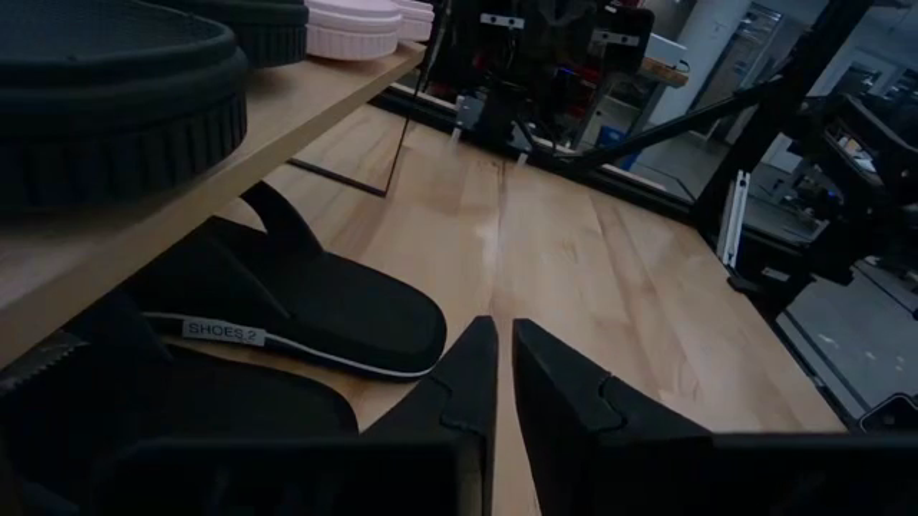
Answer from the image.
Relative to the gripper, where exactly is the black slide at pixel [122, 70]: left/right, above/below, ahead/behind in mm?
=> Left: 65 millimeters; up: 59 millimeters; back: 17 millimeters.
